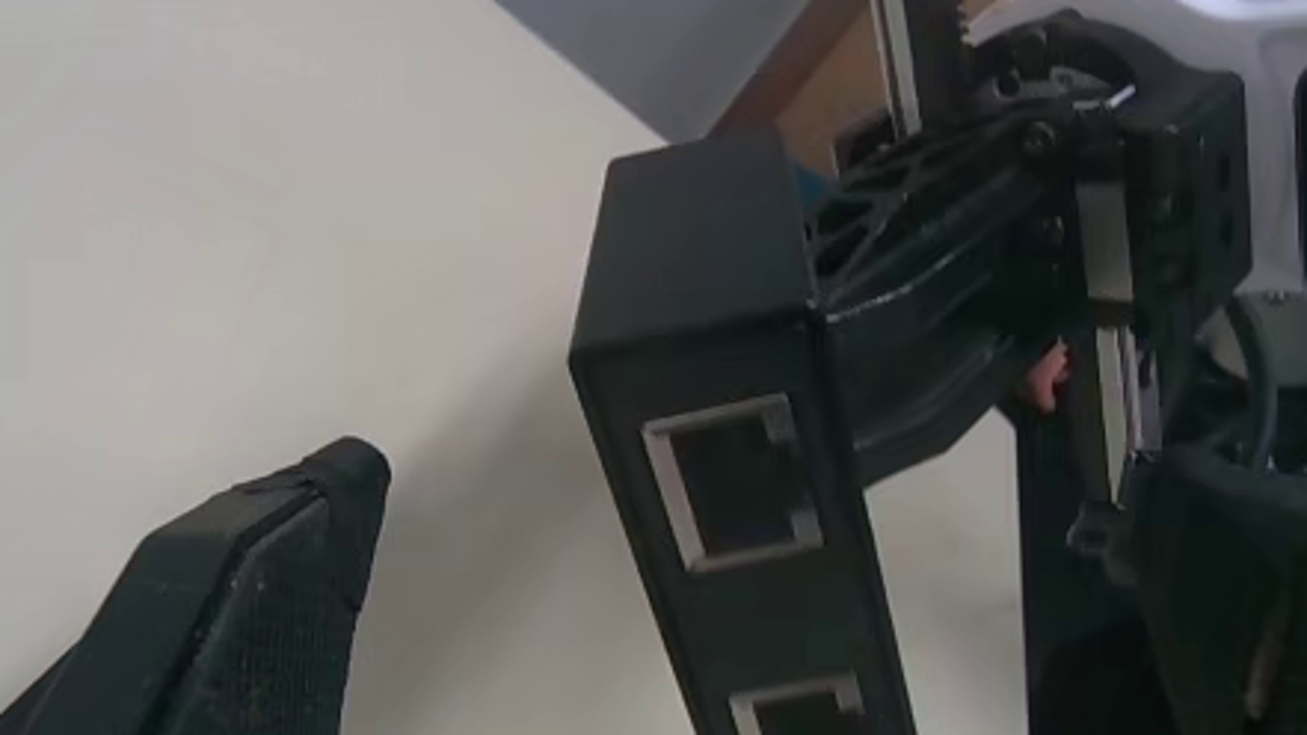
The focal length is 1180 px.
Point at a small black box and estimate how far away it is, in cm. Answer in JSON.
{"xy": [697, 360], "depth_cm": 9.7}
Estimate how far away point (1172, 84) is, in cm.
16.4
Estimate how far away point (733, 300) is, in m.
0.10
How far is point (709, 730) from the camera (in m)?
0.11
